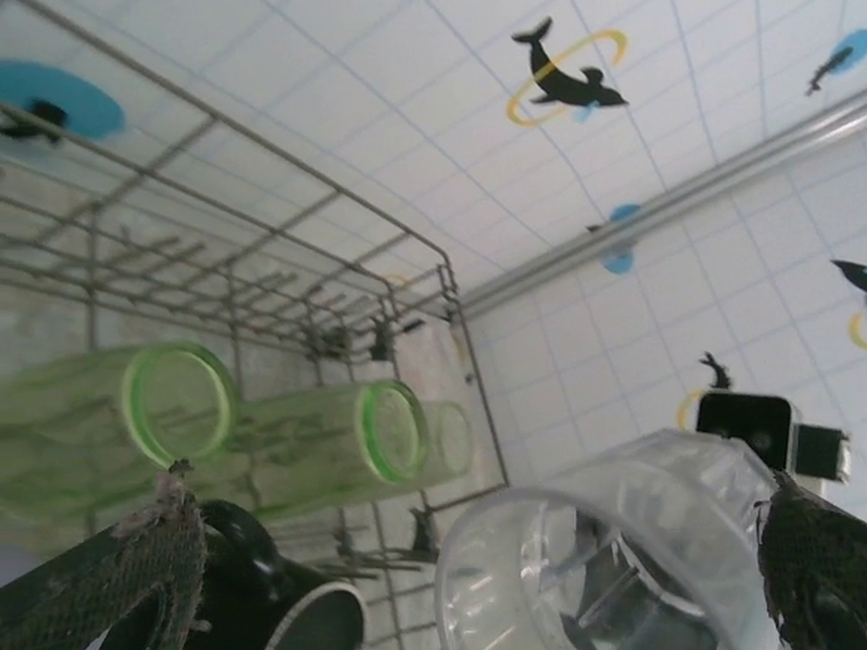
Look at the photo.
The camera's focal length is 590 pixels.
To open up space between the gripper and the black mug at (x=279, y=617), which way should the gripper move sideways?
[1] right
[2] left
1
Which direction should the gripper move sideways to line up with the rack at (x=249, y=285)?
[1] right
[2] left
2
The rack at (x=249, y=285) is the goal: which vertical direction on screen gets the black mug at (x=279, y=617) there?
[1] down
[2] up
2
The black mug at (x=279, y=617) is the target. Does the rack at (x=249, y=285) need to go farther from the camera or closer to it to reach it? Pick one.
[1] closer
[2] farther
1
